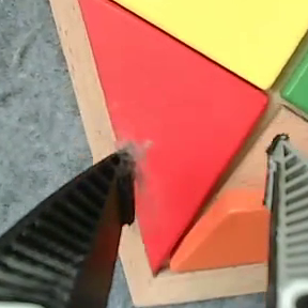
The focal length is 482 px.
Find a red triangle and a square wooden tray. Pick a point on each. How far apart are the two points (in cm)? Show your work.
Red triangle: at (172, 101), depth ≈ 14.7 cm
Square wooden tray: at (60, 6), depth ≈ 15.0 cm
Offset across the image ≈ 4.6 cm
Depth offset = 15.0 - 14.7 = 0.3 cm
Straight-line distance = √(offset across the image² + depth offset²) = √(4.6² + 0.3²) = 4.6 cm
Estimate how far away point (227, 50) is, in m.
0.14
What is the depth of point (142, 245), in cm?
15.6
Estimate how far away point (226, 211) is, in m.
0.14
